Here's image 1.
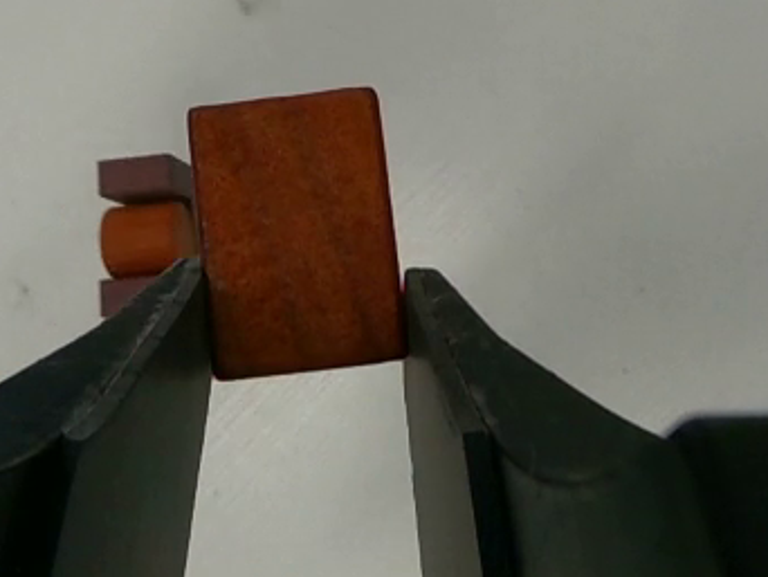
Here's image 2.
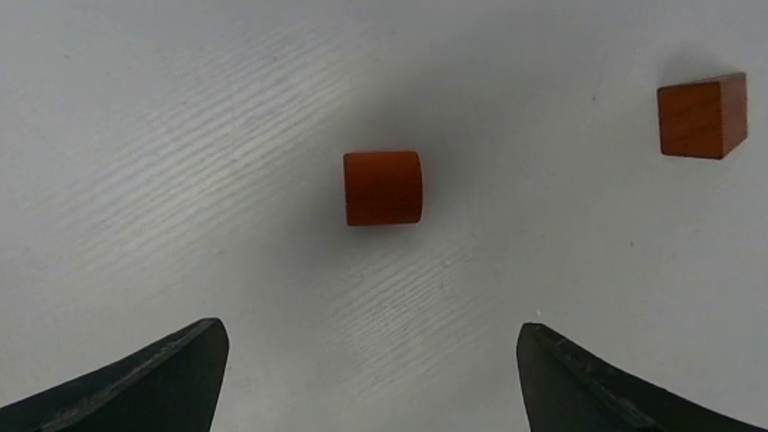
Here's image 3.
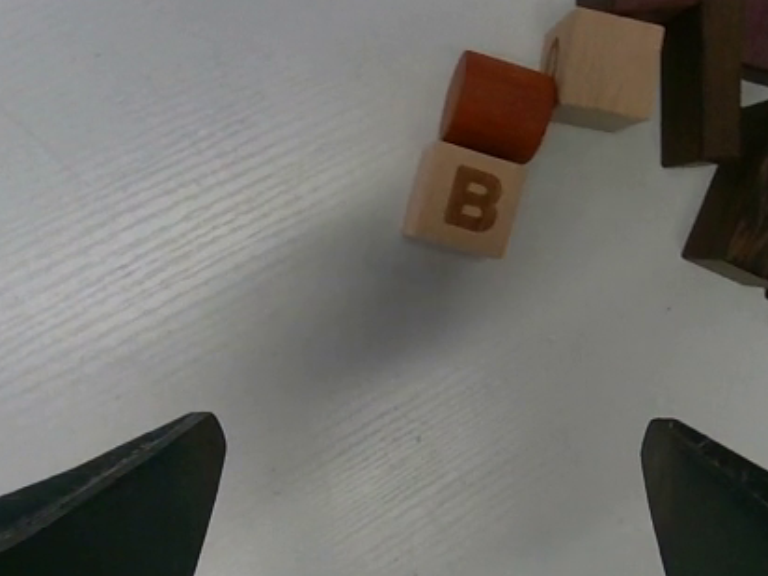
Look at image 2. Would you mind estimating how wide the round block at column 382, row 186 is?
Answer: 3.0cm
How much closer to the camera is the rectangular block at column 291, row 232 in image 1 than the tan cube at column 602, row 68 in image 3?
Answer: 8.5cm
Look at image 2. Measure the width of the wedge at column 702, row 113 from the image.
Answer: 3.6cm
